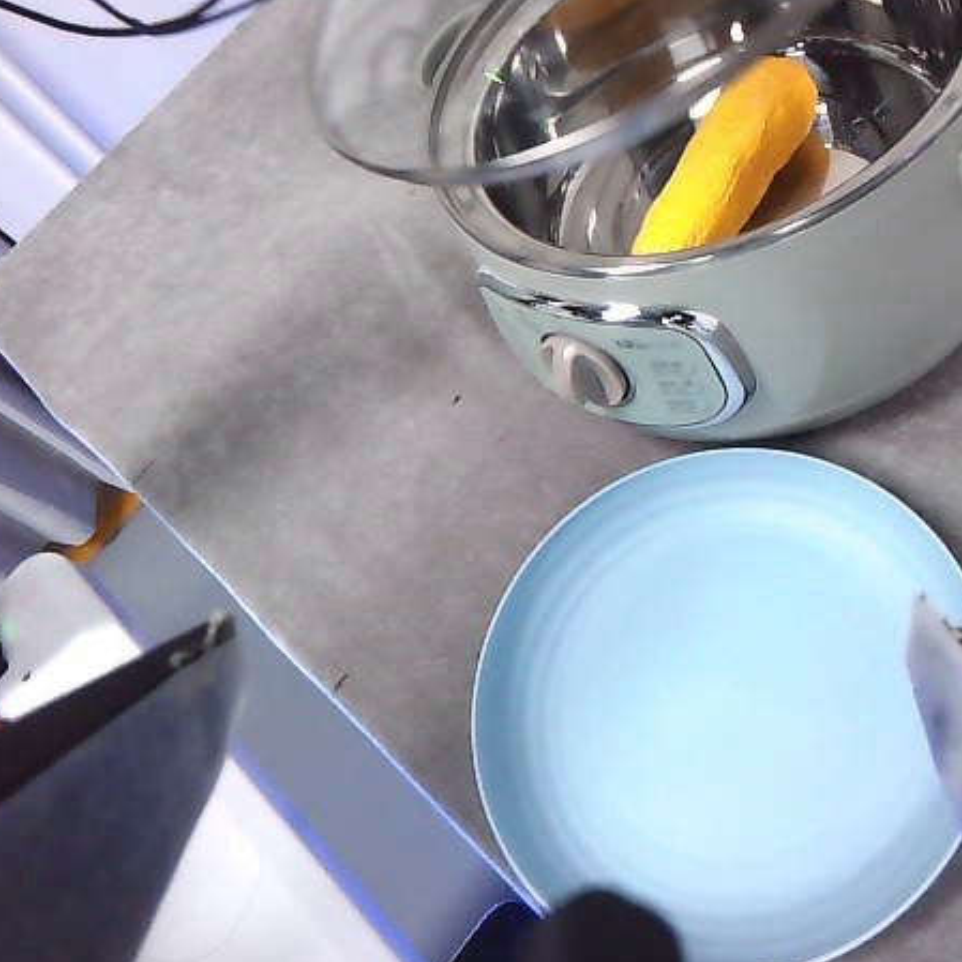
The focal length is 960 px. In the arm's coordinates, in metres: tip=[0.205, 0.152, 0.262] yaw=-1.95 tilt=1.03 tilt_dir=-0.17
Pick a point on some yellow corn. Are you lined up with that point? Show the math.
Yellow corn: at (729, 159)
Spot straight below the gripper: (814, 936)
Gap right in the picture ≈ 0.012 m (measured parallel to the ground, though from here the point appears left of the landing spot)
Gap up in the picture ≈ 0.291 m
Picture right, in the arm's axes = (cos(yaw), sin(yaw)) = (cos(-1.95), sin(-1.95)) = (-0.370, -0.929)
Picture up, in the arm's axes = (-sin(yaw), cos(yaw)) = (0.929, -0.370)
Move = gap right × picture right + gap up × picture up = 0.012 × (-0.370, -0.929) + 0.291 × (0.929, -0.370) = (0.266, -0.119) m
New position = tip + move = (0.205, 0.152) + (0.266, -0.119) = (0.471, 0.033) m
Length of the move = √(0.266² + (-0.119)²) = 0.291 m
Lined up (within 0.02 m)? 0.291 ≥ 0.02, so no
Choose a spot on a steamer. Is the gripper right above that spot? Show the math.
Steamer: at (825, 309)
Spot straight below the gripper: (814, 936)
Gap right in the picture ≈ 0.040 m
Gap up in the picture ≈ 0.190 m
Picture right, in the arm's axes = (cos(yaw), sin(yaw)) = (cos(-1.95), sin(-1.95)) = (-0.370, -0.929)
Picture up, in the arm's axes = (-sin(yaw), cos(yaw)) = (0.929, -0.370)
Move = gap right × picture right + gap up × picture up = 0.040 × (-0.370, -0.929) + 0.190 × (0.929, -0.370) = (0.162, -0.107) m
New position = tip + move = (0.205, 0.152) + (0.162, -0.107) = (0.367, 0.045) m
Length of the move = √(0.162² + (-0.107)²) = 0.194 m
Lined up (within 0.02 m)? 0.194 ≥ 0.02, so no
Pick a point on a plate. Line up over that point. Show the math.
Plate: at (729, 695)
Spot straight below the gripper: (814, 936)
Gap right in the picture ≈ -0.022 m
Gap up in the picture ≈ 0.088 m
Picture right, in the arm's axes = (cos(yaw), sin(yaw)) = (cos(-1.95), sin(-1.95)) = (-0.370, -0.929)
Picture up, in the arm's axes = (-sin(yaw), cos(yaw)) = (0.929, -0.370)
Move = gap right × picture right + gap up × picture up = -0.022 × (-0.370, -0.929) + 0.088 × (0.929, -0.370) = (0.090, -0.012) m
New position = tip + move = (0.205, 0.152) + (0.090, -0.012) = (0.295, 0.140) m
Length of the move = √(0.090² + (-0.012)²) = 0.091 m
Lined up already (within 0.02 m)? 0.091 ≥ 0.02, so no
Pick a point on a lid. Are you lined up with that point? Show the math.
Lid: at (528, 73)
Spot straight below the gripper: (814, 936)
Gap right in the picture ≈ -0.073 m
Gap up in the picture ≈ 0.356 m
Picture right, in the arm's axes = (cos(yaw), sin(yaw)) = (cos(-1.95), sin(-1.95)) = (-0.370, -0.929)
Picture up, in the arm's axes = (-sin(yaw), cos(yaw)) = (0.929, -0.370)
Move = gap right × picture right + gap up × picture up = -0.073 × (-0.370, -0.929) + 0.356 × (0.929, -0.370) = (0.358, -0.064) m
New position = tip + move = (0.205, 0.152) + (0.358, -0.064) = (0.563, 0.088) m
Length of the move = √(0.358² + (-0.064)²) = 0.364 m
Lined up (within 0.02 m)? 0.364 ≥ 0.02, so no
